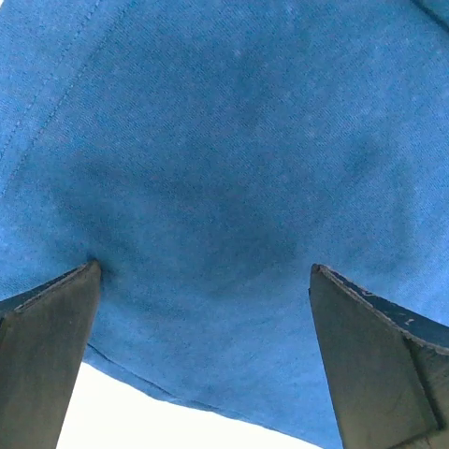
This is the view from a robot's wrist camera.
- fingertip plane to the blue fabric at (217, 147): 2.2 cm
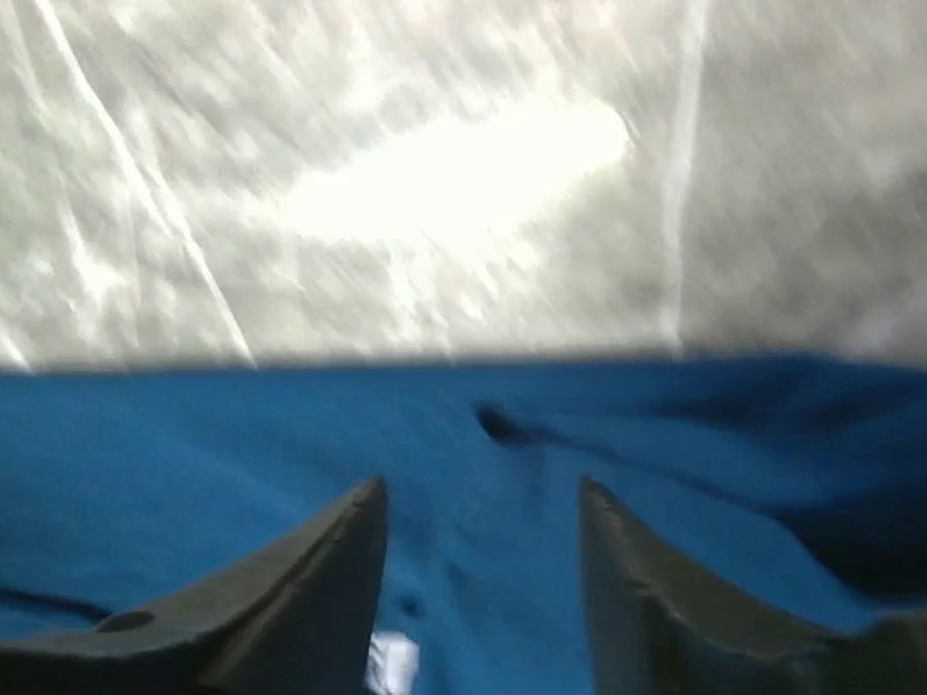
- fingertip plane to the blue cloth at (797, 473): 2.1 cm
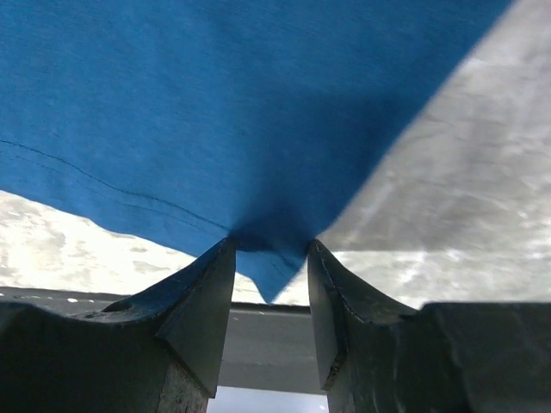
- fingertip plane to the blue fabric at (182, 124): 1.3 cm
